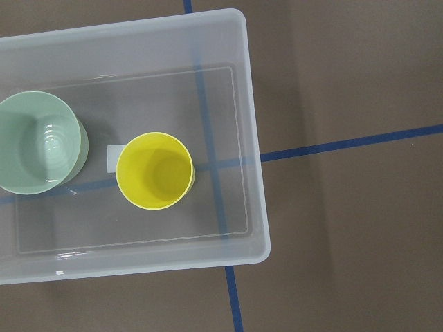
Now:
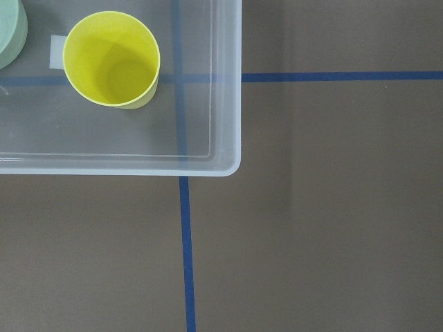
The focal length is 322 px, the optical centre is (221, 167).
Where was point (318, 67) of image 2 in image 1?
[340, 136]
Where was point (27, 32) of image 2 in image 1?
[88, 147]
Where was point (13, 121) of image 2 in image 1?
[82, 220]
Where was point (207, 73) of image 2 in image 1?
[237, 157]
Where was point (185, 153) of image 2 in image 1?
[226, 231]
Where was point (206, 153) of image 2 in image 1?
[245, 229]
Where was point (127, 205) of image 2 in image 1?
[180, 284]
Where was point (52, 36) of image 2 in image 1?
[108, 146]
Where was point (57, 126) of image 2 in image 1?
[117, 221]
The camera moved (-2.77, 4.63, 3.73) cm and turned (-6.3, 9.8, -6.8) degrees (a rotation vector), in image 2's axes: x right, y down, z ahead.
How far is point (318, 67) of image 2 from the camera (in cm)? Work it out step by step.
Match in image 1: (340, 136)
Lens distortion: small
Corrected for the turn = (340, 136) rotated by (6.3, -9.8, 6.8) degrees = (287, 113)
Parallax in y = 113 - 67 = 46 px
Pixels from centre = 113 - 167 = -54 px
Depth = (focal length * move down - pixels from centre * move ahead) / parallax = (322 * 4.63 - (-54) * 3.73) / 46 = (1490.86 - (-201.42)) / 46 = 1692.28 / 46 = 36.8 cm
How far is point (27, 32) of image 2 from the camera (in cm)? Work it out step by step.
Match in image 1: (88, 147)
Lens distortion: small
Corrected for the turn = (88, 147) rotated by (6.3, -9.8, 6.8) degrees = (21, 87)
Parallax in y = 87 - 32 = 55 px
Pixels from centre = 87 - 167 = -80 px
Depth = (focal length * move down - pixels from centre * move ahead) / parallax = (322 * 4.63 - (-80) * 3.73) / 55 = (1490.86 - (-298.4)) / 55 = 1789.26 / 55 = 32.5 cm
